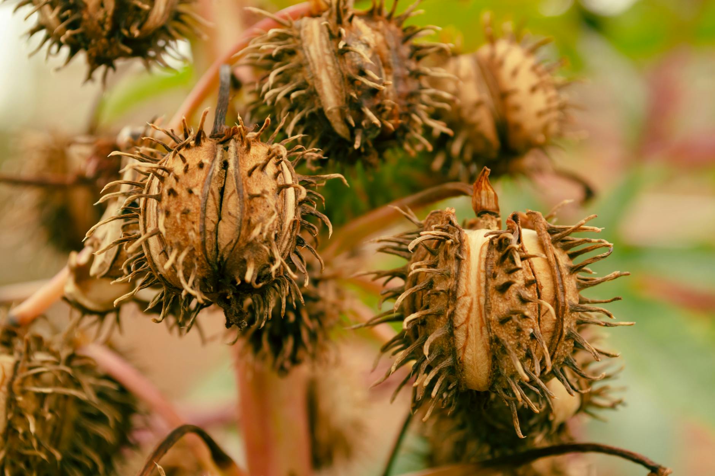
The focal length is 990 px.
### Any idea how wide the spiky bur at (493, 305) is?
2.5 centimeters

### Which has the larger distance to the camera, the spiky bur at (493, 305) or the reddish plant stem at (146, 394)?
the reddish plant stem

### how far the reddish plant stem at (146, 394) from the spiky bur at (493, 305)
5.0 centimeters

